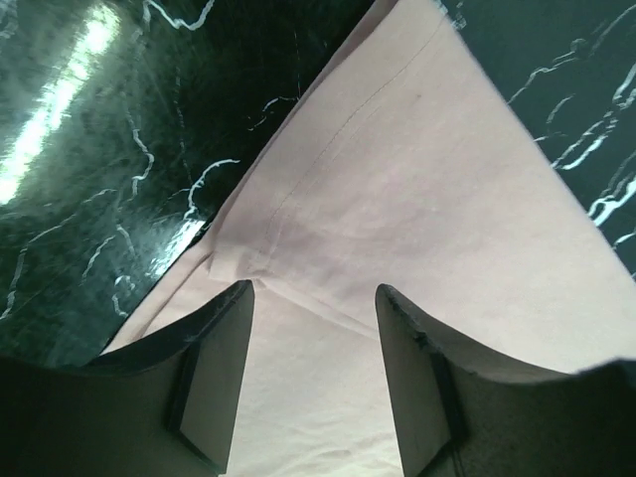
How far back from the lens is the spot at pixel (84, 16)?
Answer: Close to 12.5 centimeters.
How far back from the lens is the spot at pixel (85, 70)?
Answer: Close to 13.2 centimeters.
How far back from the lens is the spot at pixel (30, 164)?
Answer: Close to 14.1 centimeters.
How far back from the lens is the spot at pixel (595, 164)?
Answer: Close to 22.0 centimeters.
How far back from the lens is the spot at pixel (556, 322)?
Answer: Close to 28.0 centimeters.
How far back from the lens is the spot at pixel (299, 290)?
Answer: Close to 19.9 centimeters.
